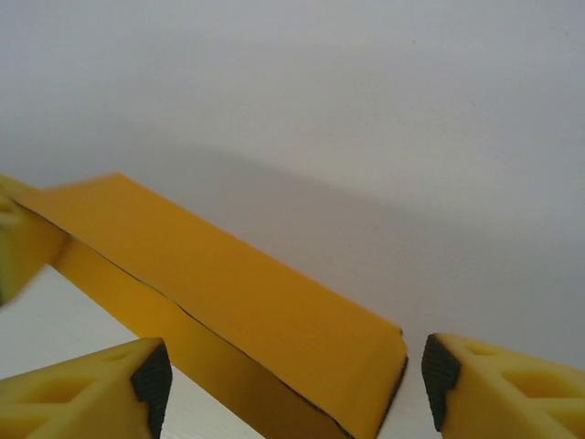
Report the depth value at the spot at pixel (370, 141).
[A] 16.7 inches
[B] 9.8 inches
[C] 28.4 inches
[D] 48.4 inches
B
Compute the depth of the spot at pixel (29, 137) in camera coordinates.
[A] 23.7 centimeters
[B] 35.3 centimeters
B
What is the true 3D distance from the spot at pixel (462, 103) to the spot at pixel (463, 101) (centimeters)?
0.2 centimeters
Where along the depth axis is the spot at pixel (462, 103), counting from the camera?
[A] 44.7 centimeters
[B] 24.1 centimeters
B
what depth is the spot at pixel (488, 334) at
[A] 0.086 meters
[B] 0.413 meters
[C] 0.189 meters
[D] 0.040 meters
C
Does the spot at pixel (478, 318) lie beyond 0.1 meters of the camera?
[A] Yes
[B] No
A
